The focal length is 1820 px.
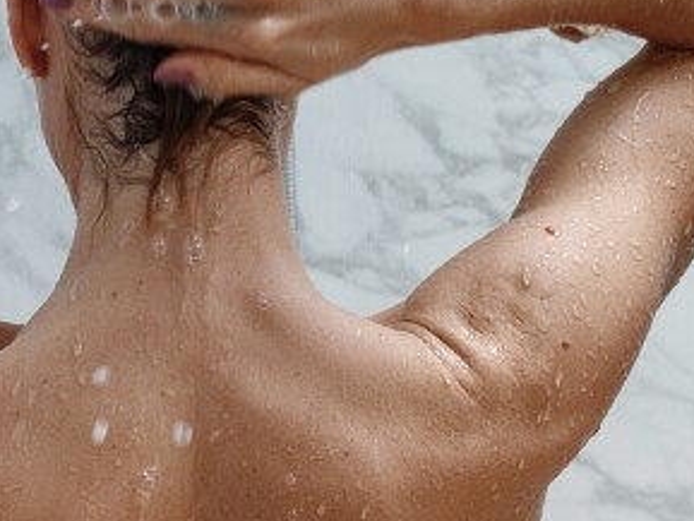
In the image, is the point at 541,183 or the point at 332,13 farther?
the point at 541,183

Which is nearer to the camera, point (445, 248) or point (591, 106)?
point (591, 106)

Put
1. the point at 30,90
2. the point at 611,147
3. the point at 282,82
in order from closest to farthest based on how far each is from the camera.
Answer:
the point at 282,82
the point at 611,147
the point at 30,90

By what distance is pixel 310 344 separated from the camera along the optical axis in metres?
1.03

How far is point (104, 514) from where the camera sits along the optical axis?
1.01m

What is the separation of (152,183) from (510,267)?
0.70 ft

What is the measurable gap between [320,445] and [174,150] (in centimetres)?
19

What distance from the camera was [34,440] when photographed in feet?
3.31

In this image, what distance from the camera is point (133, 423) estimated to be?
1.01m

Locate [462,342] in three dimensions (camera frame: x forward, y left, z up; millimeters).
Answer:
(1054, -65, -46)

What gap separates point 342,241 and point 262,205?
2.77 feet

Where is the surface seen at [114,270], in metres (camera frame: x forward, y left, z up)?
(1.04, 0.13, -0.01)

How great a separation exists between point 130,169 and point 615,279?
293 millimetres

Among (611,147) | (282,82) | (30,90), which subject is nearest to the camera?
(282,82)

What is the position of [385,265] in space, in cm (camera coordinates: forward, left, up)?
(191, -4, 0)

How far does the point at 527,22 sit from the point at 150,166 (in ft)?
0.78

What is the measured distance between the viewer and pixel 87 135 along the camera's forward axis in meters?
1.07

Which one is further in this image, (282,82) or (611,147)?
(611,147)

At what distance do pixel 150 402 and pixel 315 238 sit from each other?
2.94ft

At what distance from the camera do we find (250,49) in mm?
937

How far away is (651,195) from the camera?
1.13 meters

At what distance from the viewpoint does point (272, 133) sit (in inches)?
42.4

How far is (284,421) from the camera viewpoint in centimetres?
102
